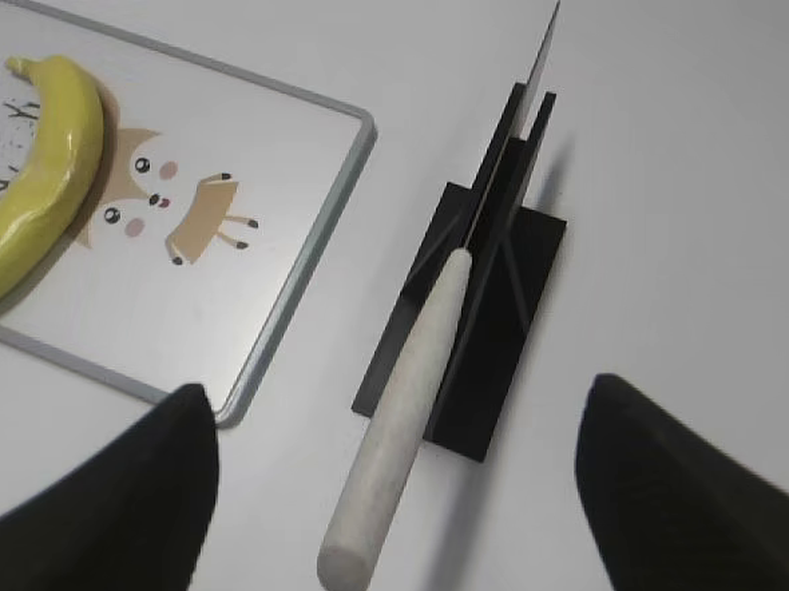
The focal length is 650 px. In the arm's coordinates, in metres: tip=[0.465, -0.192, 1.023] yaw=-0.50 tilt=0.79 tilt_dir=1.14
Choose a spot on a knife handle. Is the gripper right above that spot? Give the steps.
Knife handle: pixel (404, 401)
Spot straight below the gripper: (425, 504)
Offset right in the image ≈ -0.004 m
Offset up in the image ≈ 0.026 m
Image right, in the arm's axes = (cos(yaw), sin(yaw)) = (cos(-0.50), sin(-0.50)) = (0.878, -0.479)
Image up, in the arm's axes = (-sin(yaw), cos(yaw)) = (0.479, 0.878)
Move = offset right × image right + offset up × image up = -0.004 × (0.878, -0.479) + 0.026 × (0.479, 0.878) = (0.009, 0.025) m
New position = tip + move = (0.465, -0.192) + (0.009, 0.025) = (0.474, -0.167) m
Distance to move = √(0.009² + 0.025²) = 0.027 m
Lined up (within 0.02 m)? 0.027 ≥ 0.02, so no
